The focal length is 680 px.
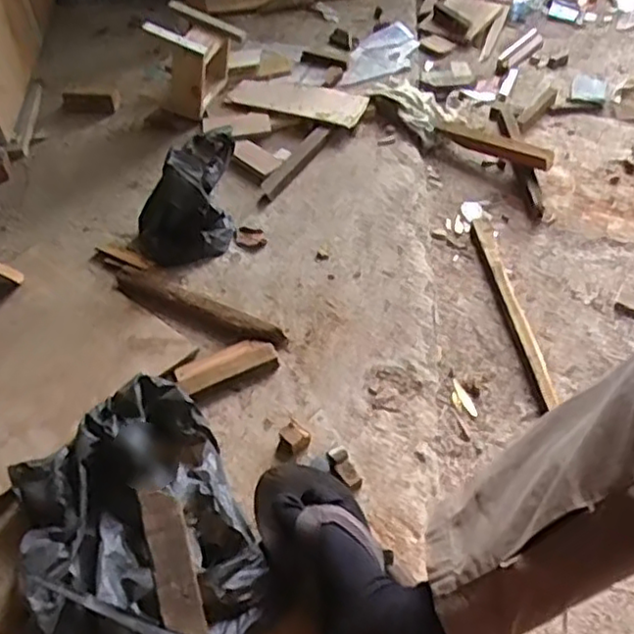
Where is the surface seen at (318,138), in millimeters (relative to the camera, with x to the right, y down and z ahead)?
(4, -334, 1268)

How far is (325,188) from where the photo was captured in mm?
1202

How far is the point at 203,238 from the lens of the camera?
3.550 ft

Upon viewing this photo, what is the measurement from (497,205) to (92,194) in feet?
2.372

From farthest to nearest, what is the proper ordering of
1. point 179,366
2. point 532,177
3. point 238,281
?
point 532,177 > point 238,281 > point 179,366

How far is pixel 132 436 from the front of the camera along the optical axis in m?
0.756

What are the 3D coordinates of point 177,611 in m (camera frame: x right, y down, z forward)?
(-0.108, 0.229, 0.528)

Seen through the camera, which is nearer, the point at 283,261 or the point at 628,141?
the point at 283,261

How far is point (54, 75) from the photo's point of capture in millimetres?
1472

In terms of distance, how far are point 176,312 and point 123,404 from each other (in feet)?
0.784

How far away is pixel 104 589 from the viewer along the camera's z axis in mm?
668

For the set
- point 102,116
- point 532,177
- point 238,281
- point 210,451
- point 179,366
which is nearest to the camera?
point 210,451

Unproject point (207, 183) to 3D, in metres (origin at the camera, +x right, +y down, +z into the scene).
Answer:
(-0.173, -0.210, 1.067)

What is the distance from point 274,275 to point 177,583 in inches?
23.21

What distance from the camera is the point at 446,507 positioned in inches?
25.48

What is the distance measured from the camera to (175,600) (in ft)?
1.736

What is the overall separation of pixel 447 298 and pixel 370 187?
26.7cm

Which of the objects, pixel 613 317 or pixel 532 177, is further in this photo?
pixel 532 177

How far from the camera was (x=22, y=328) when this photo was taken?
0.989 meters

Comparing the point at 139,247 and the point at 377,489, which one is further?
the point at 139,247

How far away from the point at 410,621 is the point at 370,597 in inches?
1.88

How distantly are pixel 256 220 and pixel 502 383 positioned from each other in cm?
49.0

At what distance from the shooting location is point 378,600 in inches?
24.64
